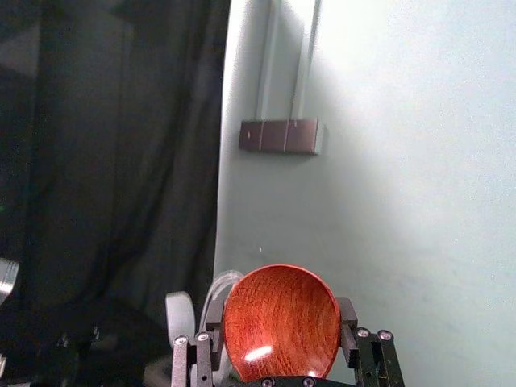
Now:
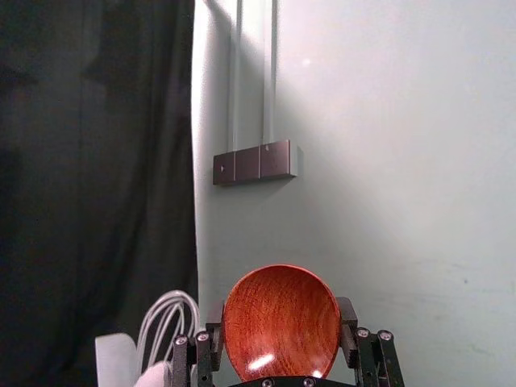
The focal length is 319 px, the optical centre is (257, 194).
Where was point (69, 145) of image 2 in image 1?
[110, 98]
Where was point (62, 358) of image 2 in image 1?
[97, 286]
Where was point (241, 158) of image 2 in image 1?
[268, 129]
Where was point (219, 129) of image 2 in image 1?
[250, 94]
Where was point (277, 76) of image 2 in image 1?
[314, 53]
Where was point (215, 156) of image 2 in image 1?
[243, 122]
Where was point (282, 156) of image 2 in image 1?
[309, 134]
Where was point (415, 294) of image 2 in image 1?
[409, 276]
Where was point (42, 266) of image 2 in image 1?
[83, 208]
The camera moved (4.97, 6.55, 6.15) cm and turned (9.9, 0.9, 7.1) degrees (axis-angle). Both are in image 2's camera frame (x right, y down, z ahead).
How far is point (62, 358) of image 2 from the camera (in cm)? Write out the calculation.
Same point in image 1: (97, 286)
Lens distortion: small
Without the rotation = (97, 286) rotated by (-9.9, -0.9, -7.1) degrees = (96, 372)
Shift in x = 96 - 62 = 34 px
Pixels from centre = 96 - 257 = -161 px
Depth = (focal length × move right - pixels from centre × move ahead) / shift = (319 × 4.97 - (-161) × 6.15) / 34 = (1585.43 - (-990.15)) / 34 = 2575.58 / 34 = 75.8 cm
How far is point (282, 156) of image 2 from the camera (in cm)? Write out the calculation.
Same point in image 1: (309, 134)
Lens distortion: small
Without the rotation = (309, 134) rotated by (-9.9, -0.9, -7.1) degrees = (299, 184)
Shift in y = 184 - 156 = 28 px
Pixels from centre = 184 - 194 = -10 px
Depth = (focal length × move down - pixels from centre × move ahead) / shift = (319 × 6.55 - (-10) × 6.15) / 28 = (2089.45 - (-61.5)) / 28 = 2150.95 / 28 = 76.8 cm
